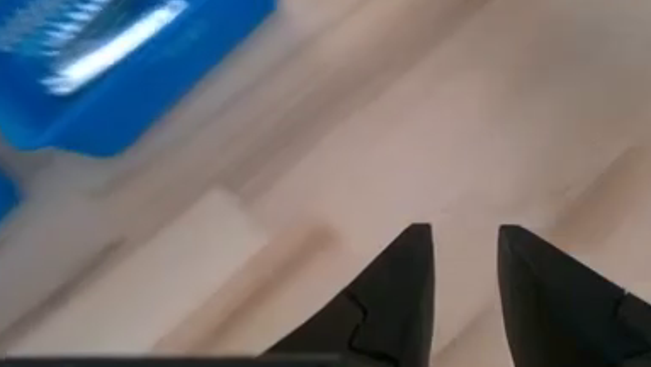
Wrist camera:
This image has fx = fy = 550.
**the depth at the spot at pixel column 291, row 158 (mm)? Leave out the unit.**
285

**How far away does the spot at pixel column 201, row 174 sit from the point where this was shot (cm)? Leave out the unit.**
29.0

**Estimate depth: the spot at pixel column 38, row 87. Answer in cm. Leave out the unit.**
31.9

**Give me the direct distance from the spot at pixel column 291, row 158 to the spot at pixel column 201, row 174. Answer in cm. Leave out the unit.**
4.6

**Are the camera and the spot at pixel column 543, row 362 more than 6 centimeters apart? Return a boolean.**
True

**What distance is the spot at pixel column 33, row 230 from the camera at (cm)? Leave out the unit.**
29.6

